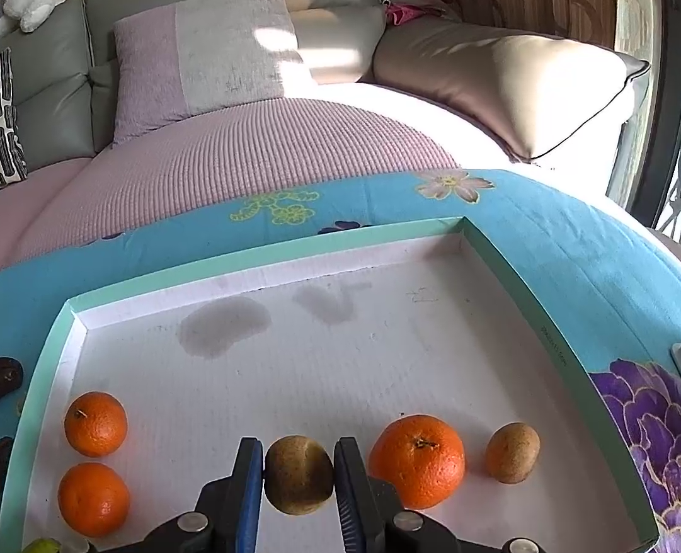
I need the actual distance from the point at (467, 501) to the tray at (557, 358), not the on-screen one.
~8.9 cm

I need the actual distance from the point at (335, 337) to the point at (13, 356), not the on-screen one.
~26.2 cm

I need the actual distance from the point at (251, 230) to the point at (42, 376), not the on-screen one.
~20.1 cm

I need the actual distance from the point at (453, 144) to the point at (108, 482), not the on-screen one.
~50.5 cm

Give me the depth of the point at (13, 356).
~22.6 cm

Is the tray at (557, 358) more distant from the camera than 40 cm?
no

